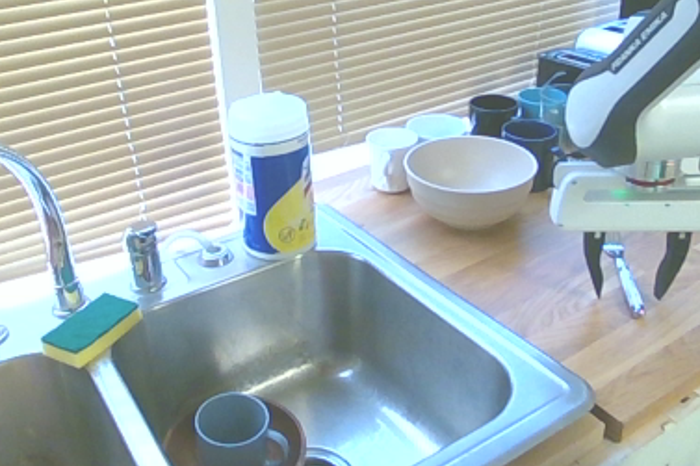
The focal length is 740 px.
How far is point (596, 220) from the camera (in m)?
0.845
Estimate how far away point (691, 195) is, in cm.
82.6
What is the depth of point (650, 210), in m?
0.834
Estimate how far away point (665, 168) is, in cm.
78.7
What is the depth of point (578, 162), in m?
0.837
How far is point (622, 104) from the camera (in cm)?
64.2
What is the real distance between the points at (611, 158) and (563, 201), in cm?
16.7
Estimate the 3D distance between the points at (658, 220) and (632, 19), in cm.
23.5
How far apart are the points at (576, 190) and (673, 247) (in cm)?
14.0
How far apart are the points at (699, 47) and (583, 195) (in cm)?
31.0
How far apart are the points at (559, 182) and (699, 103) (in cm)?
20.2
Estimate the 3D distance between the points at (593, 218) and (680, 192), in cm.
9.7
